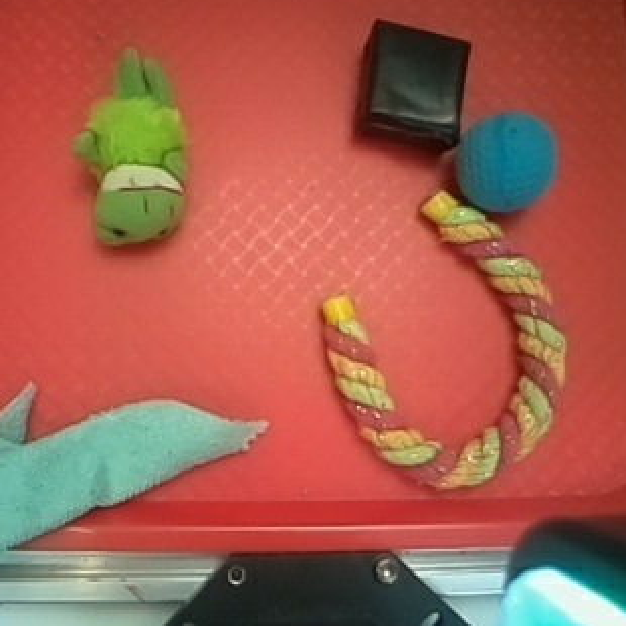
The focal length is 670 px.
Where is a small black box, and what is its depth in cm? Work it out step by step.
Location: (412, 83)
Endpoints: (406, 143), (420, 30)
Apparent size = sqrt((420 - 406)^2 + (143 - 30)^2) = 114 px
Real size ≈ 4.7 cm
Depth = focal length * real size / apparent size = 670 * 4.7 / 114 = 27.6 cm
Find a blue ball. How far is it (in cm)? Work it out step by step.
Location: (507, 160)
Endpoints: (458, 168), (558, 157)
Apparent size = sqrt((558 - 458)^2 + (168 - 157)^2) = 101 px
Real size ≈ 4.1 cm
Depth = focal length * real size / apparent size = 670 * 4.1 / 101 = 27.2 cm
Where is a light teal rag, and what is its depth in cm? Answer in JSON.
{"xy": [59, 481], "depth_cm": 26.7}
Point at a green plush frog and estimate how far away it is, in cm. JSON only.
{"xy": [134, 178], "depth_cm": 26.8}
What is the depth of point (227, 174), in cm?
29.7
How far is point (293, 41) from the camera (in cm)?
30.3
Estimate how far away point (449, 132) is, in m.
0.28
